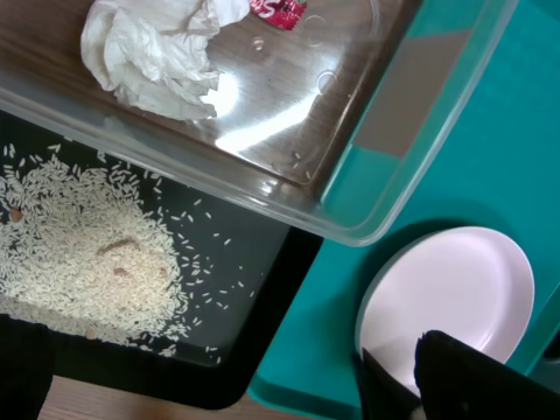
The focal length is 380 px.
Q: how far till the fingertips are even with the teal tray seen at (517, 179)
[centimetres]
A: About 24.9 cm.
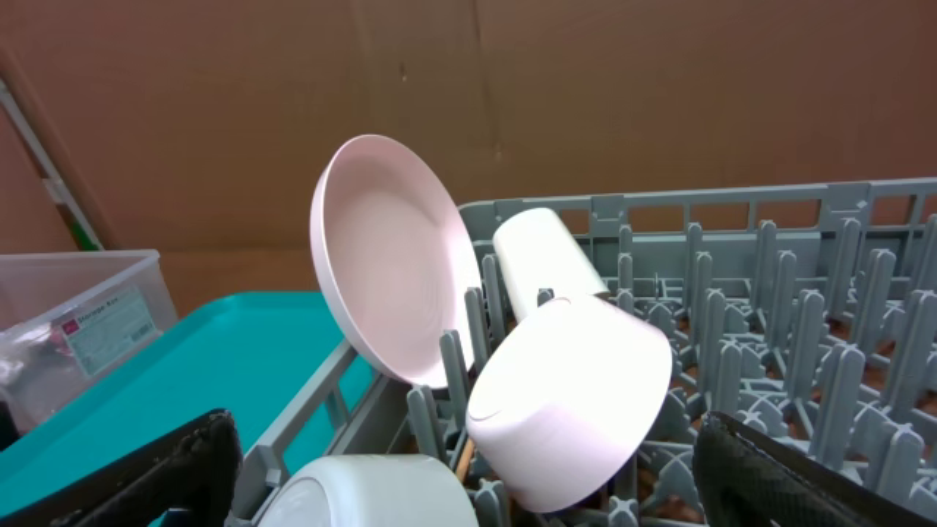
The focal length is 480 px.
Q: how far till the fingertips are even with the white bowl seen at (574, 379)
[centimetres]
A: About 9.6 cm.
